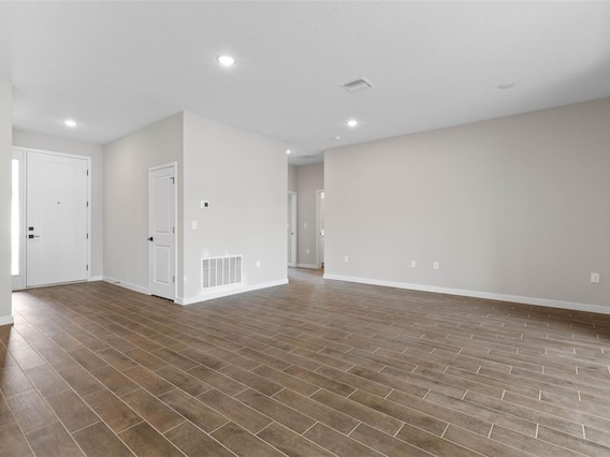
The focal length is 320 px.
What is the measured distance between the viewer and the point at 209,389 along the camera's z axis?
7.35 ft

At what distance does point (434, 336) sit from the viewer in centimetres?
337

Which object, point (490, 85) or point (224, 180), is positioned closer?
point (490, 85)

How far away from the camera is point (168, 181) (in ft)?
16.4

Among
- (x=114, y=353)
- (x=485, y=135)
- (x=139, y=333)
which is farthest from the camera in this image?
(x=485, y=135)

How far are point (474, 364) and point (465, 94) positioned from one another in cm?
332

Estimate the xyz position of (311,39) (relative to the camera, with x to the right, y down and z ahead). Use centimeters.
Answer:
(6, -174, 289)

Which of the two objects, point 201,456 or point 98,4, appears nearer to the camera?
point 201,456

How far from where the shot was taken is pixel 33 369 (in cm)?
256

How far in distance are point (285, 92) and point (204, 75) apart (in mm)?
1010

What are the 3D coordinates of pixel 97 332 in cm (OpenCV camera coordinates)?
(-229, 114, 345)

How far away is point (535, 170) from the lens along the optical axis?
15.6ft

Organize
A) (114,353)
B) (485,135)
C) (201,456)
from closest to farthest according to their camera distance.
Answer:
(201,456), (114,353), (485,135)

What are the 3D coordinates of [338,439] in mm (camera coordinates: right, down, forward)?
(186, 1155, 1728)

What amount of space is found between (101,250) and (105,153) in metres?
2.07

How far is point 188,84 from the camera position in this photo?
3790 mm

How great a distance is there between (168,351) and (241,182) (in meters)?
3.30

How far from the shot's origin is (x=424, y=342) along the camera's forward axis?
3180 millimetres

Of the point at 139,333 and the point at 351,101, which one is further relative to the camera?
the point at 351,101

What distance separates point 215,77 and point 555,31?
3.36m

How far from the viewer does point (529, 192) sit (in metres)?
4.80

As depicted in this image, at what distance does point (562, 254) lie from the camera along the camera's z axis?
457 cm

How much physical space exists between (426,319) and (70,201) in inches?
272
